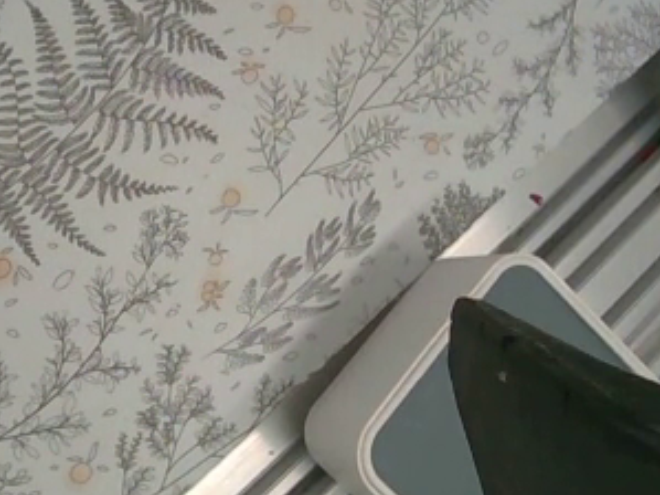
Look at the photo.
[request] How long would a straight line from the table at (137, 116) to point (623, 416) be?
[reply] 29.8 cm
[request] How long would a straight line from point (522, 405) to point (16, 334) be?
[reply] 26.9 cm
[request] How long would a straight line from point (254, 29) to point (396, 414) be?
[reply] 17.9 cm
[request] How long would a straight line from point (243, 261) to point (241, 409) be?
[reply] 6.7 cm
